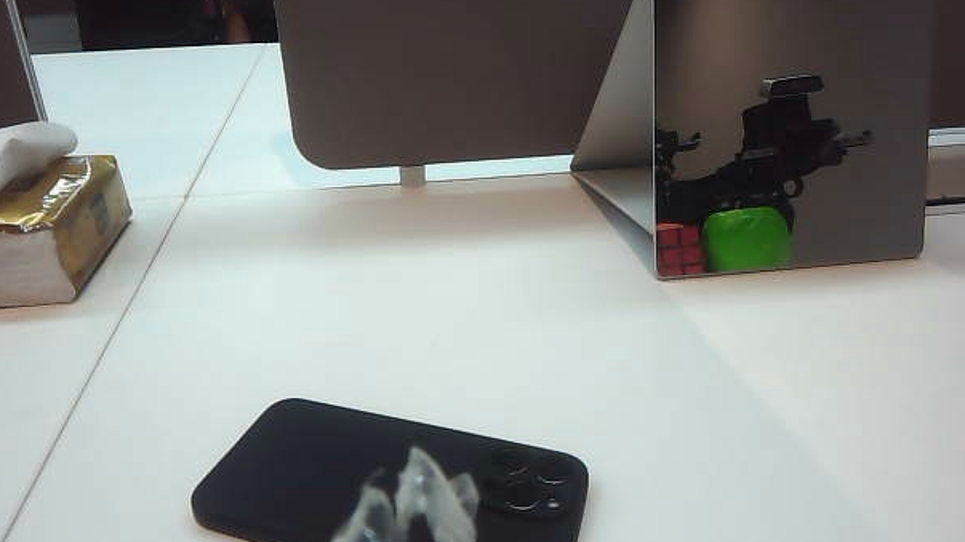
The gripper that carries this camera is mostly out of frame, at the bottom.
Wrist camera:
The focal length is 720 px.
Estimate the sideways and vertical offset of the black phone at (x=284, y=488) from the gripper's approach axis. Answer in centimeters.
7.1cm to the left and 16.6cm down
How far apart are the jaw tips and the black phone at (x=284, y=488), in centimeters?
24.1cm
